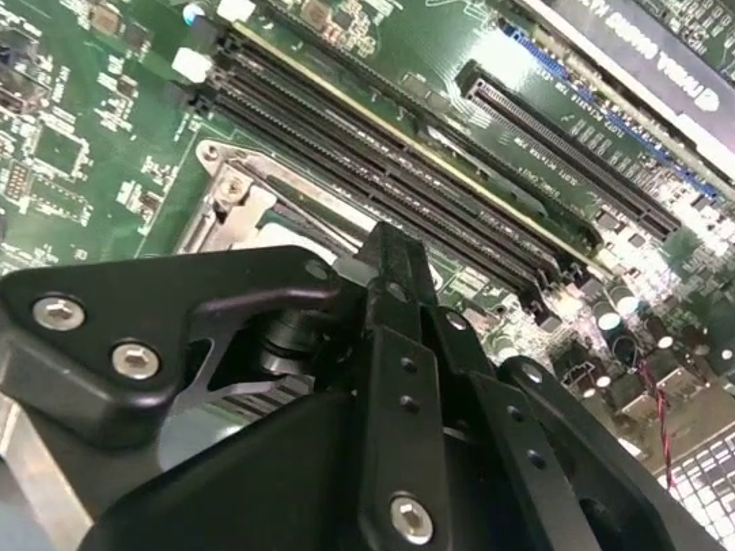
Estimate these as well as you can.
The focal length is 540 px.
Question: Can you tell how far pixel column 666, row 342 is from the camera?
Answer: approx. 8.4 in

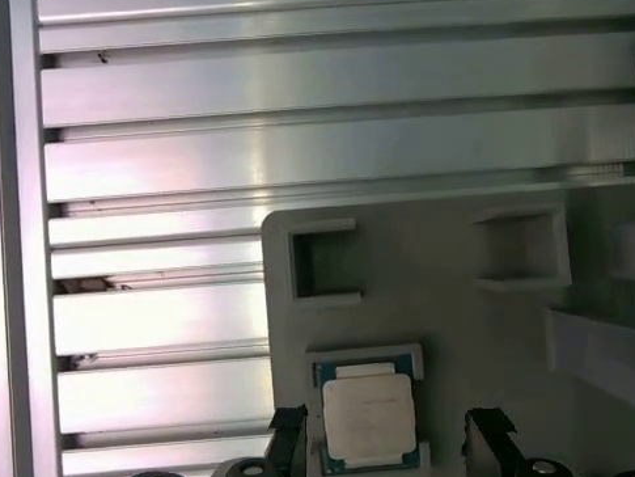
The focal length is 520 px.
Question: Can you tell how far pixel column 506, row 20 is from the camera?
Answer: approx. 10.5 in

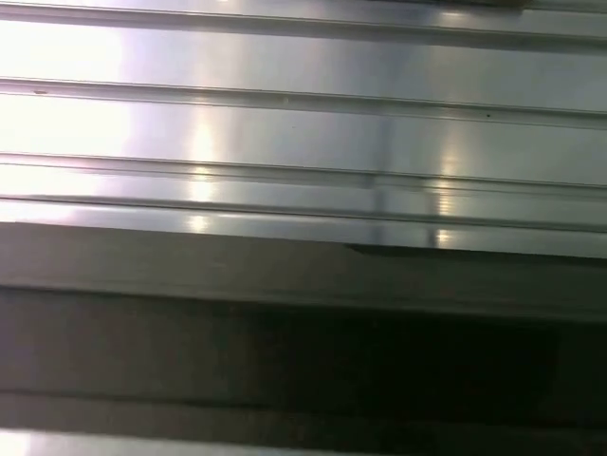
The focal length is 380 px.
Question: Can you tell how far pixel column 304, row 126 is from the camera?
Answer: approx. 8.0 in

